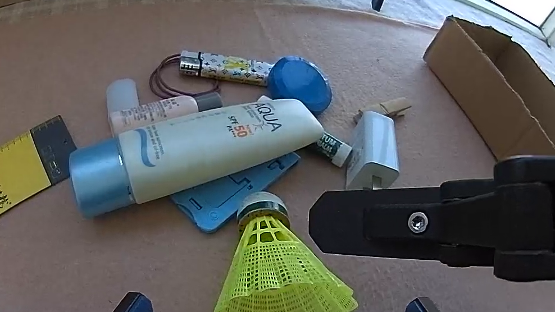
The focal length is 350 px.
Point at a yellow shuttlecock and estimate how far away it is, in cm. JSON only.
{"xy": [277, 288], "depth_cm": 11.8}
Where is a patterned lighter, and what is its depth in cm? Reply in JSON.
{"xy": [220, 67], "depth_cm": 23.6}
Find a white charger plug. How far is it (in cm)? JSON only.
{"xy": [375, 150], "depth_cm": 19.7}
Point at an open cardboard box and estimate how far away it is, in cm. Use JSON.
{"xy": [501, 86], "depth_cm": 26.2}
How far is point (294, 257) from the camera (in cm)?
13.4
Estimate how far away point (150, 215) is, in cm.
17.7
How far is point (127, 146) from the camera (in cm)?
16.0
